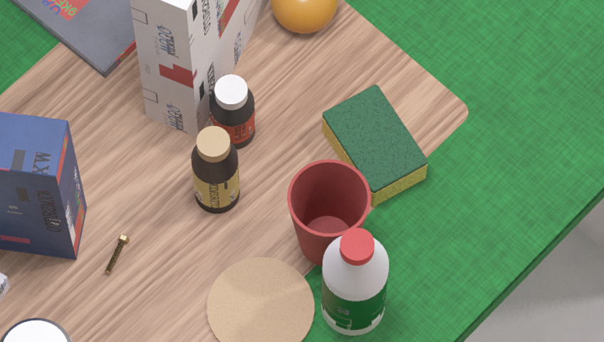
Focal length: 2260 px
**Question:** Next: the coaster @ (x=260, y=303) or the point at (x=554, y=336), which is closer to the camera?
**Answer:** The coaster @ (x=260, y=303).

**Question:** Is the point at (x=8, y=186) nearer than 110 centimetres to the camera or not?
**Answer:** No.

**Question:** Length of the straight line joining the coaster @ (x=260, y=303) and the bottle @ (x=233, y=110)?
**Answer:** 18 centimetres.

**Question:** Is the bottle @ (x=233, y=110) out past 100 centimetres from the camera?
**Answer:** Yes.

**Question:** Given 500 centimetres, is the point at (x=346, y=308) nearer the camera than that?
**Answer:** Yes.

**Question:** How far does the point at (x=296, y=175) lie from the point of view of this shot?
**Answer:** 202 centimetres.

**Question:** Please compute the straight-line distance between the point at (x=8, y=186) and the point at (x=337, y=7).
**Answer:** 42 centimetres.

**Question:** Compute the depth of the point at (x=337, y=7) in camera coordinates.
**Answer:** 220 centimetres.

